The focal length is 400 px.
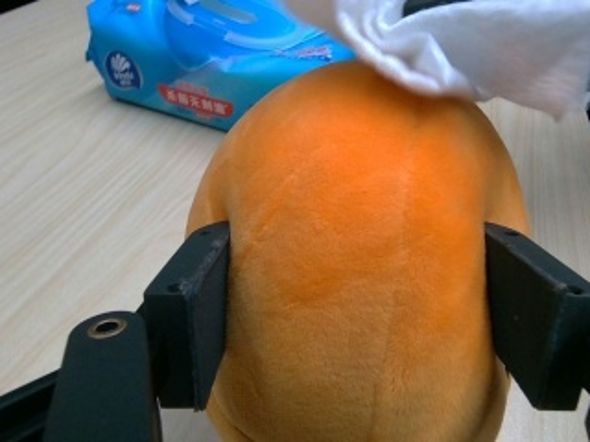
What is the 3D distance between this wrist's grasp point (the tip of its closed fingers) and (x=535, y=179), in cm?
21.1

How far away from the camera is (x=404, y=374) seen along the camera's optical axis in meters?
0.072

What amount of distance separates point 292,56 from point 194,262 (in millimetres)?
204

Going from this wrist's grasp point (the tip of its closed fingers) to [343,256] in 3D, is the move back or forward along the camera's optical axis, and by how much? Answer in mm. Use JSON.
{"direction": "back", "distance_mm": 38}

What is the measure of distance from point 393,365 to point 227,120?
9.31 inches

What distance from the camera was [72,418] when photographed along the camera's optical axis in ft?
0.159

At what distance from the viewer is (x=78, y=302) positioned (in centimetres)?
19.6

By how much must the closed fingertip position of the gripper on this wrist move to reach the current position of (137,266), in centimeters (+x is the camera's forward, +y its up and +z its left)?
(9.8, -1.6, 9.7)

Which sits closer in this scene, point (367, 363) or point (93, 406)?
point (93, 406)

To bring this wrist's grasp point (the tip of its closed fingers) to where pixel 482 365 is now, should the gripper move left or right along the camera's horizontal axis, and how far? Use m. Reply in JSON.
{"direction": "right", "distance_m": 0.022}

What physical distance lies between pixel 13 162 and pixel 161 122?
9.7 cm

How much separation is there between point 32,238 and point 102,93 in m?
0.159

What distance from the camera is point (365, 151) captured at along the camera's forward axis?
3.17 inches

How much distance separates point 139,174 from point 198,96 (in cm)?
6.5

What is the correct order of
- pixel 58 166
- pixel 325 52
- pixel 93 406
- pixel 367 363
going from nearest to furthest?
pixel 93 406 < pixel 367 363 < pixel 325 52 < pixel 58 166

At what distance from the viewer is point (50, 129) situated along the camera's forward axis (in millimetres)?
297

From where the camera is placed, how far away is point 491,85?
85 millimetres

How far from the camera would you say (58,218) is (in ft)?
0.773

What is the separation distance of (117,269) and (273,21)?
0.199 m

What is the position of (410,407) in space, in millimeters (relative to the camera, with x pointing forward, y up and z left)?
(72, -34, -21)

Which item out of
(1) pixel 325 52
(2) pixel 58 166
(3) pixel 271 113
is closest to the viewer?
(3) pixel 271 113

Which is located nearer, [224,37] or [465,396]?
[465,396]

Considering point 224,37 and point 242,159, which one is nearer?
point 242,159

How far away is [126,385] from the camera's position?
5.3 cm

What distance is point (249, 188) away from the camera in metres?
0.086

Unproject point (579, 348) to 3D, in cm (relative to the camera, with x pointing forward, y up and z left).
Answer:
(6.6, -2.2, -4.9)

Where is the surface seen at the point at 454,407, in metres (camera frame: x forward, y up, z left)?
(0.075, -0.036, -0.031)
